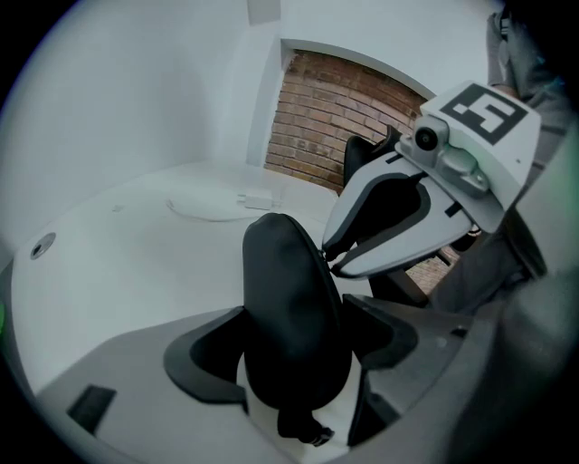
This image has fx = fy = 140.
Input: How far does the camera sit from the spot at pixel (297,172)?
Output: The estimated depth of the spot at pixel (297,172) from the camera is 75.7 cm.
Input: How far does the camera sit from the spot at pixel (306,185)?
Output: The estimated depth of the spot at pixel (306,185) from the camera is 53.8 cm.
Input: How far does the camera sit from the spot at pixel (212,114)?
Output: The estimated depth of the spot at pixel (212,114) from the camera is 43.6 cm.
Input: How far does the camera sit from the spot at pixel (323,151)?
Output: The estimated depth of the spot at pixel (323,151) from the camera is 67.2 cm.
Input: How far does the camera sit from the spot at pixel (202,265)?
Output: The estimated depth of the spot at pixel (202,265) from the camera is 14.6 cm.
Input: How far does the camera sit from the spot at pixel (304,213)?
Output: The estimated depth of the spot at pixel (304,213) from the camera is 31.1 cm.
